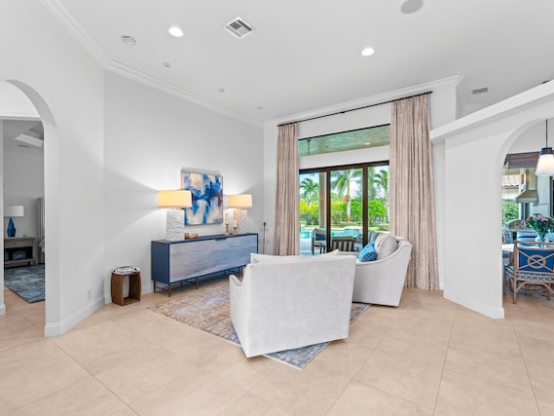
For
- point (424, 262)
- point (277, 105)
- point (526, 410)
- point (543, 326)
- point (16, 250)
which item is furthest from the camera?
point (16, 250)

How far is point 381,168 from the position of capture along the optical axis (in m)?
5.24

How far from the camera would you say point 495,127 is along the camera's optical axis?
3.25 m

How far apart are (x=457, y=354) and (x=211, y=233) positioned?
417cm

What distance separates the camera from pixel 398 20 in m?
3.01

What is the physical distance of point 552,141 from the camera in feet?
17.0

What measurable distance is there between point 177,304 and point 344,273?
244 cm

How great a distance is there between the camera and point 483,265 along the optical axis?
341cm

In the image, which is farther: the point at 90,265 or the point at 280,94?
the point at 280,94

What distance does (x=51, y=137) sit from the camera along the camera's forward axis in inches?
120

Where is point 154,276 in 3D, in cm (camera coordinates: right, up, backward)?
(-183, -102, -441)

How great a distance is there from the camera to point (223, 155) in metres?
5.70

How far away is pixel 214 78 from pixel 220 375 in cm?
397

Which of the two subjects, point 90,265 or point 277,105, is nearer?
point 90,265

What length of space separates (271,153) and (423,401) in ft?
17.7

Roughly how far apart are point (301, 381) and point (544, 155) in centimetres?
486

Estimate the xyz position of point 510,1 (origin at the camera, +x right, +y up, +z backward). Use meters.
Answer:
(2.27, 2.01, -2.69)

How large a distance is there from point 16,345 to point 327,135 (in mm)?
5320

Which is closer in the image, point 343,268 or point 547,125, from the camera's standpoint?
point 343,268

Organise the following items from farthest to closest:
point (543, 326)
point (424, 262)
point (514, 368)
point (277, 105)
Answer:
point (277, 105) > point (424, 262) > point (543, 326) > point (514, 368)

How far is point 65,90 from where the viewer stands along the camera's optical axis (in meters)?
3.16

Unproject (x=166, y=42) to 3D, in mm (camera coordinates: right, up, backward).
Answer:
(-1306, 1977, -3491)

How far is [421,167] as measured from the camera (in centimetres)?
455
